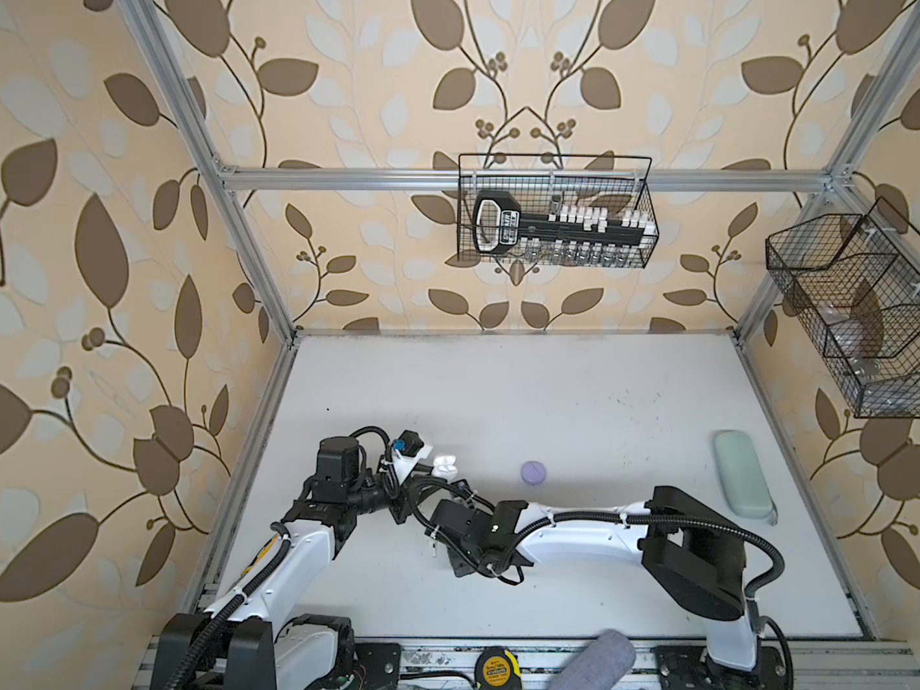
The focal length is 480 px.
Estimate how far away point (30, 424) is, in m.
0.578
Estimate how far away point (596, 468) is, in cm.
98.6
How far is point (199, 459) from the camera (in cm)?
91.7
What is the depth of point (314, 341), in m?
1.230
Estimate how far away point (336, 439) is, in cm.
70.8
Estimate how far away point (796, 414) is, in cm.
107.2
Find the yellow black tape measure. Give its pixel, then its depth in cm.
(498, 672), 72.4 cm
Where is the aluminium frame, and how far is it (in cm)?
(317, 672), 60.4 cm
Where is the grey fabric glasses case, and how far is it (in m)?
(593, 674), 0.715 m
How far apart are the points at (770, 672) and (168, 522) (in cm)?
101.5
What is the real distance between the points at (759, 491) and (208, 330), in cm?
111.3
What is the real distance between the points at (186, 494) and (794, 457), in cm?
123.7
